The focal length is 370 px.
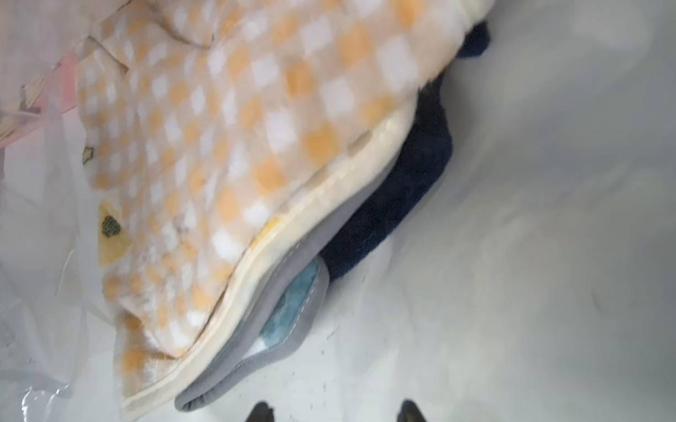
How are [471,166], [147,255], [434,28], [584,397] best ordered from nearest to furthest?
1. [434,28]
2. [584,397]
3. [471,166]
4. [147,255]

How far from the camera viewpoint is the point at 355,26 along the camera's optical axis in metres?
0.13

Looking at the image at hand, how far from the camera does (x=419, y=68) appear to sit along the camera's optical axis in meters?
0.12

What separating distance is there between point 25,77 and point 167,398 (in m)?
0.52

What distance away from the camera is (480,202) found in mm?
167

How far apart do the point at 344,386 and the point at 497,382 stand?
0.08 m

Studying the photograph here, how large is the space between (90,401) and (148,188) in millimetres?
248

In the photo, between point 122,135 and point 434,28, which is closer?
point 434,28

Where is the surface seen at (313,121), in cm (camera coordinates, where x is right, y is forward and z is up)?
(-0.9, 13.4, 3.0)

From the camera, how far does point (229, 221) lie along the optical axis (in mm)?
155

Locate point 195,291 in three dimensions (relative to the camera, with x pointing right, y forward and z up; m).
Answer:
(-0.069, 0.178, -0.036)

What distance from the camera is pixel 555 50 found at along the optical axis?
15.5 cm

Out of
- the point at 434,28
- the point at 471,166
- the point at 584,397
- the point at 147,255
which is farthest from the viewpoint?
the point at 147,255

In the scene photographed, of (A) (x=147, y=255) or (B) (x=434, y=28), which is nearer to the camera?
(B) (x=434, y=28)

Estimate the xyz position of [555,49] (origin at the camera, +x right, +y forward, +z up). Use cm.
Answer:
(8.9, 15.5, 6.2)

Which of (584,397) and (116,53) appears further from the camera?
(116,53)

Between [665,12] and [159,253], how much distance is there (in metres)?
0.24

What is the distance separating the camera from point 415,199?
0.17 metres

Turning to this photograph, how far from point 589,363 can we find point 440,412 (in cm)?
6.3

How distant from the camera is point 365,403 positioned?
18.9cm

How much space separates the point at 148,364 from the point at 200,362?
0.05 metres

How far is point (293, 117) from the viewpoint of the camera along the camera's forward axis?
0.448ft

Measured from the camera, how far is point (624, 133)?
141mm
